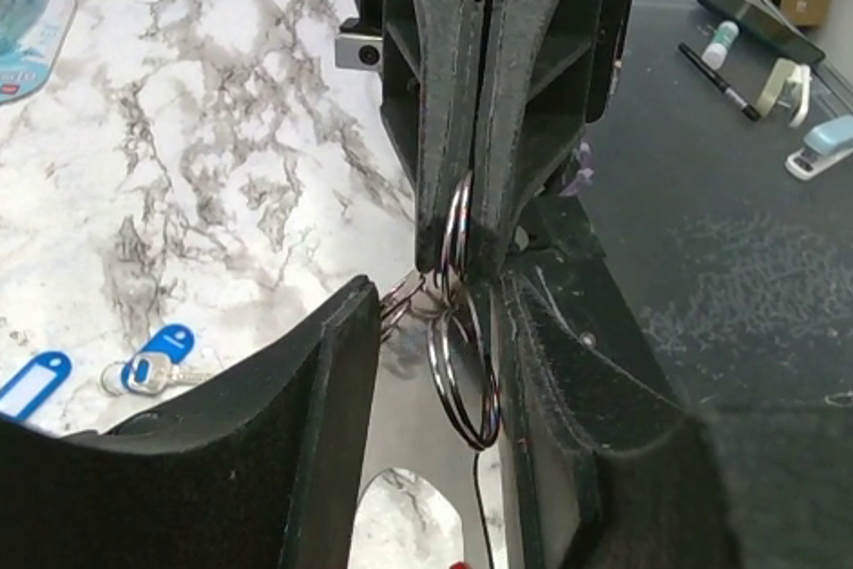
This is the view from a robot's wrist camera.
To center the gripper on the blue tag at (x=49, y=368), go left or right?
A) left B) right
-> A
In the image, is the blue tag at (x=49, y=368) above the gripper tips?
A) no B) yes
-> A
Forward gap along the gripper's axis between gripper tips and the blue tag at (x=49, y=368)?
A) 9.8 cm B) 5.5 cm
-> A
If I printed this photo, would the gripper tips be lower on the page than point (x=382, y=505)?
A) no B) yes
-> A
